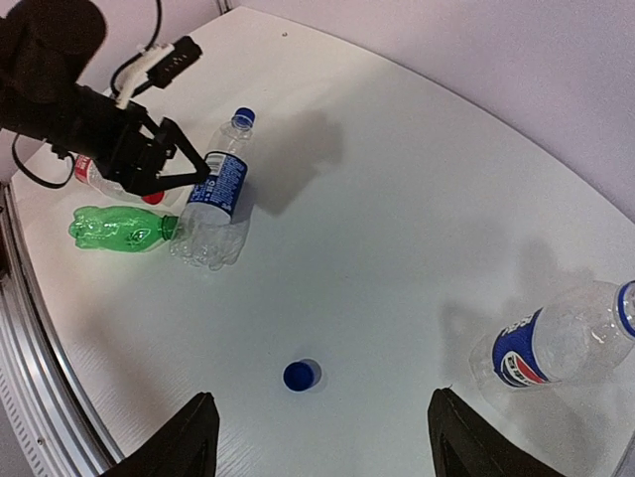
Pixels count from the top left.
A bar sliding in from the left side of the image would reach which one last, the Pepsi bottle at (551, 350) or the loose blue cap at (301, 375)? Return JSON.
=> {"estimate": "the Pepsi bottle"}
To push the Pepsi bottle at (551, 350) away from the gripper, which side of it should your hand go on, left or right, as seen from the camera? Return JSON.
=> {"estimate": "left"}
